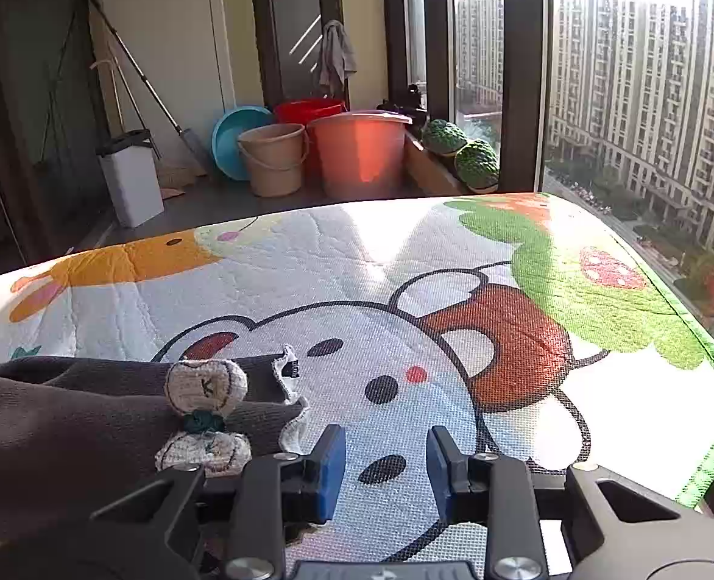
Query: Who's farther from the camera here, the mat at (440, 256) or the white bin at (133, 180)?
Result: white bin
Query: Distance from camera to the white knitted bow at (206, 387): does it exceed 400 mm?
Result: no
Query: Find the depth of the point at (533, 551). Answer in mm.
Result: 56
